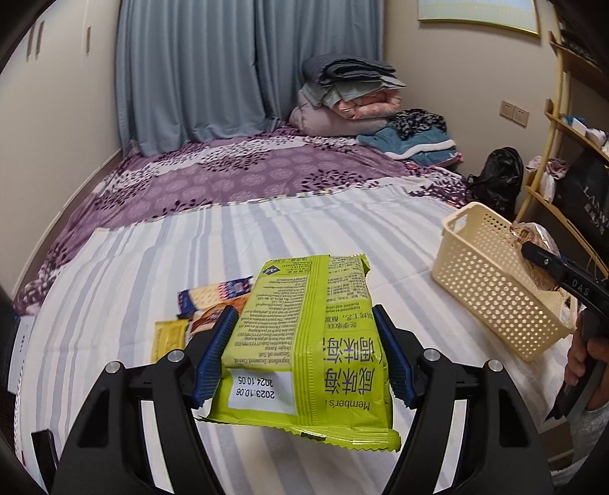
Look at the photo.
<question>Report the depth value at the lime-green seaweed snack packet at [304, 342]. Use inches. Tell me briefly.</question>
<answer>3.4 inches, roughly.</answer>
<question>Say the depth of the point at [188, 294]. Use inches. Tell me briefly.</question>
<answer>Approximately 12.4 inches.</answer>
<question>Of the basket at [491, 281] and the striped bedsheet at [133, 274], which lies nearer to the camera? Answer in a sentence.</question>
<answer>The nearer one is the basket.</answer>
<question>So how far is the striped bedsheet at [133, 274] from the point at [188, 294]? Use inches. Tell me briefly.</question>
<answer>Around 7.3 inches.</answer>
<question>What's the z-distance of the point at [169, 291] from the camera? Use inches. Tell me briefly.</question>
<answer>Somewhere near 13.6 inches.</answer>
